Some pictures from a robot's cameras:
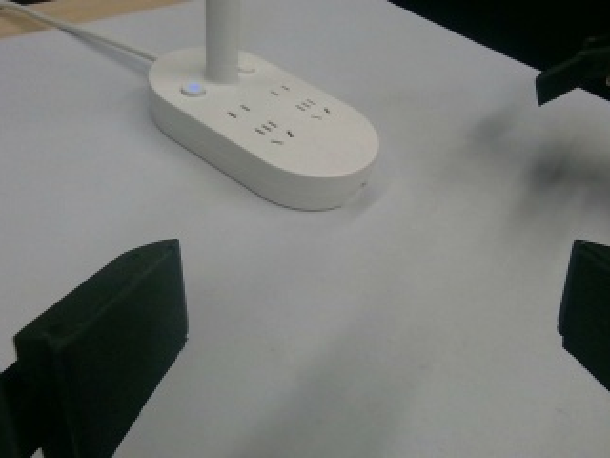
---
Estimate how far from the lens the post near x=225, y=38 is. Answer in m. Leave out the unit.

0.277

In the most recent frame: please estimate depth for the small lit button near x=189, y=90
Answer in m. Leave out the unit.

0.284

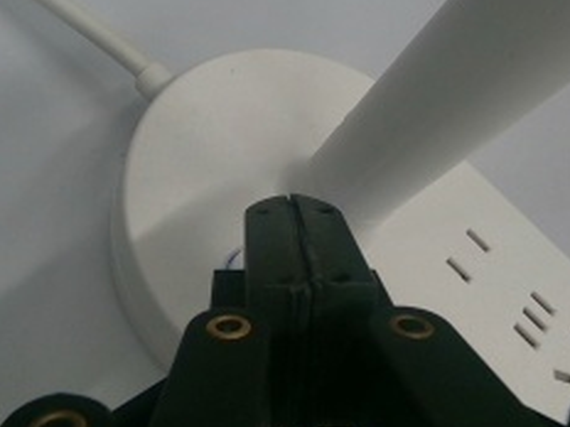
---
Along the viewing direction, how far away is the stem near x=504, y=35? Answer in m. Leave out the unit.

0.076

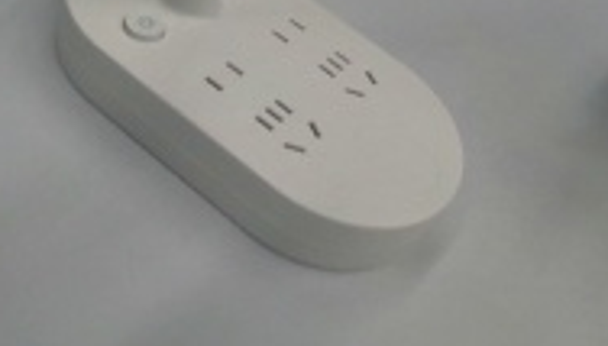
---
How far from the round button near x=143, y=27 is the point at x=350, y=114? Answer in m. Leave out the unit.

0.085

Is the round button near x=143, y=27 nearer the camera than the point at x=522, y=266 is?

Yes

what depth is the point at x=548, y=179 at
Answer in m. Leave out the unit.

0.339

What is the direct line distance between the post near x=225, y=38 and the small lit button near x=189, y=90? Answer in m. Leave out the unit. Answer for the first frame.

0.042

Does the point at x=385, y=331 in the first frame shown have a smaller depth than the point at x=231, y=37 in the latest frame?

Yes

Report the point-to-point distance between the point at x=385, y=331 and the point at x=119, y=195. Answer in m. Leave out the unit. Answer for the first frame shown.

0.176

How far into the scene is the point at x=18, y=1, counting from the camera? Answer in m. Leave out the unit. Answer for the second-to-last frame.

0.160

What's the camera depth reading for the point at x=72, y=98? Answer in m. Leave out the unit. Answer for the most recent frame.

0.269

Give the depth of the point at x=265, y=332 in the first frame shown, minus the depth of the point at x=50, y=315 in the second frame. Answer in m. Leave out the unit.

0.084

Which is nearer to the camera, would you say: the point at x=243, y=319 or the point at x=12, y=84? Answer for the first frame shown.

point at x=243, y=319

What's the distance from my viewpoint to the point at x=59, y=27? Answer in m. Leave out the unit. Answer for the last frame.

0.268

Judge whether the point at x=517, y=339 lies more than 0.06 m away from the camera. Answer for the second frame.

Yes

